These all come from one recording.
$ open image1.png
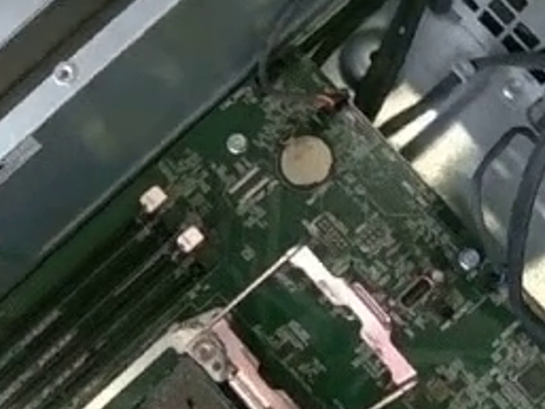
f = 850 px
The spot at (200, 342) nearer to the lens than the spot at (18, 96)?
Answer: no
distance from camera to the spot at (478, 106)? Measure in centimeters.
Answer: It's about 35.8 cm away.
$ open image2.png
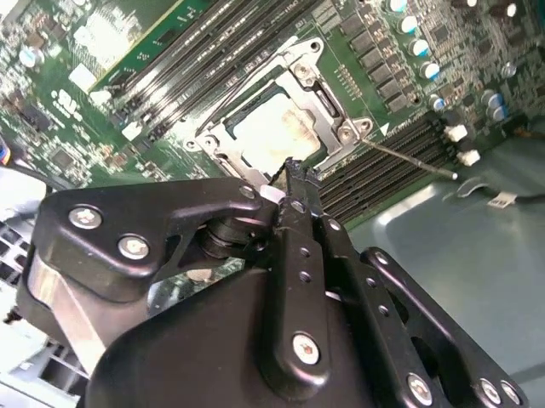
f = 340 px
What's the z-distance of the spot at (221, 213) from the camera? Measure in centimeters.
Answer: About 10.2 cm from the camera.
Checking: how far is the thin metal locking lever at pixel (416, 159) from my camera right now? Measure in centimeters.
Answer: Close to 21.8 cm.
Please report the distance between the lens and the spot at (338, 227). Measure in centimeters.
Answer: The camera is 12.7 cm from the spot at (338, 227).
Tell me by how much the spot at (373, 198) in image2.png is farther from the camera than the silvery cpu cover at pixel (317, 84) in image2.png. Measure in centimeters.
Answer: I'd say 4.0 cm.
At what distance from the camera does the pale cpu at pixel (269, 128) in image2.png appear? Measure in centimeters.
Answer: It's roughly 20.0 cm from the lens.
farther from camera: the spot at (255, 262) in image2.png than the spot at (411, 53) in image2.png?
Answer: no
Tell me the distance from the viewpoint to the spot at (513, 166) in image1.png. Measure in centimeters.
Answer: About 35.5 cm from the camera.
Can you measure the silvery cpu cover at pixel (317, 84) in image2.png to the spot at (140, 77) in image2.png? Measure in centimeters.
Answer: That's roughly 9.9 cm.
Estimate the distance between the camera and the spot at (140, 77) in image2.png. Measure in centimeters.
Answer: Somewhere near 18.8 cm.
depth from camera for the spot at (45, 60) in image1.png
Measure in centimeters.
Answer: Around 18.3 cm.
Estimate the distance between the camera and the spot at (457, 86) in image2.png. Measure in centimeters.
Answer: 19.6 cm from the camera.
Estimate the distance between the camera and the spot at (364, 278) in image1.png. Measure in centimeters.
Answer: It's about 33.0 cm away.
